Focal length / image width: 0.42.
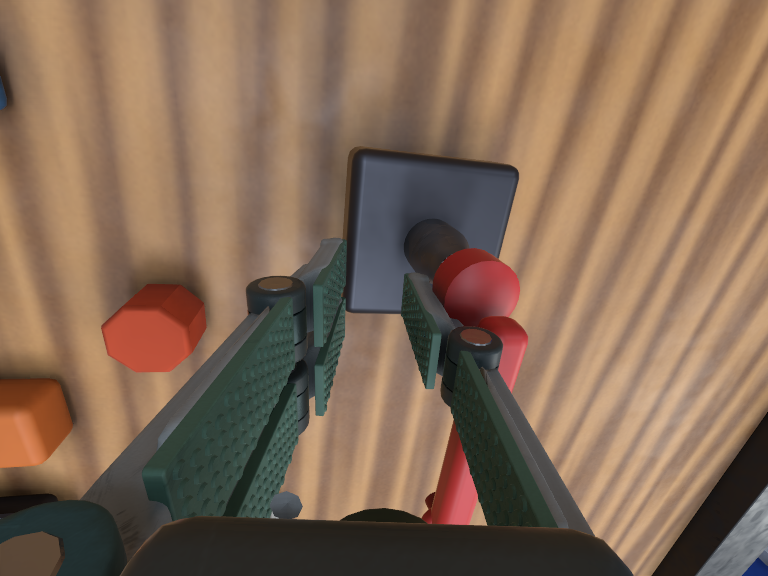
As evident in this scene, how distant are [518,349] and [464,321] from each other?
0.096ft

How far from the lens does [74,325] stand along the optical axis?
0.28 metres

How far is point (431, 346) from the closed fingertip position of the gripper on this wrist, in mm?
51

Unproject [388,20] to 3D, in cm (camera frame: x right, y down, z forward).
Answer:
(0.3, -17.8, 22.9)

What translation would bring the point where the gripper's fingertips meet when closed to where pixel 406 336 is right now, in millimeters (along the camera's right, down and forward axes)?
(26, 36, 159)

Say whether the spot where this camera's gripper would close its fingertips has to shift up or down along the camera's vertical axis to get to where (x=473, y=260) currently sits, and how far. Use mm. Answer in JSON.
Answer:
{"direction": "up", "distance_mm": 23}

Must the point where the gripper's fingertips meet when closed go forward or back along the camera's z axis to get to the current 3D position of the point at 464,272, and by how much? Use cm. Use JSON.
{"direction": "back", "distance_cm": 2.8}

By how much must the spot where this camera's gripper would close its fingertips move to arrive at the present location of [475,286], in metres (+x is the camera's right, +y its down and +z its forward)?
(0.043, -0.012, -0.029)

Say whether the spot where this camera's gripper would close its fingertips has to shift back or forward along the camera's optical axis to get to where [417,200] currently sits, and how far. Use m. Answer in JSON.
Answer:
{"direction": "forward", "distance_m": 0.038}

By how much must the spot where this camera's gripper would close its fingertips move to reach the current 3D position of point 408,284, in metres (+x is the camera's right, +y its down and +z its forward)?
(0.016, -0.013, 0.002)

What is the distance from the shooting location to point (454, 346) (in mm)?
123

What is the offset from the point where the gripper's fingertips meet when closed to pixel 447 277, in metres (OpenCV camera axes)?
(0.032, -0.016, -0.022)

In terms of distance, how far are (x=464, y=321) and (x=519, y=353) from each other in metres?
0.03

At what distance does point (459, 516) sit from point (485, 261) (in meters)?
0.12

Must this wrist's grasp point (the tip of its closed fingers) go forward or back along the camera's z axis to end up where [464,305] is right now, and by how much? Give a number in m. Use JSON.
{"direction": "back", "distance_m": 0.026}

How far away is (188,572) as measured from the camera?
19mm

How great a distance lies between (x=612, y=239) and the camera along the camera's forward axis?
0.33 meters

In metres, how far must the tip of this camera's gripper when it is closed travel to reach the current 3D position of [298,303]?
0.07

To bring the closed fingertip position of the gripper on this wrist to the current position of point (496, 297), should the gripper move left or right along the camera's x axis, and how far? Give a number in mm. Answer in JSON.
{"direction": "right", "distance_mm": 53}

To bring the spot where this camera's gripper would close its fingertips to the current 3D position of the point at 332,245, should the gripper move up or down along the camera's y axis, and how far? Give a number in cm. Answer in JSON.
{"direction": "up", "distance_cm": 3.2}
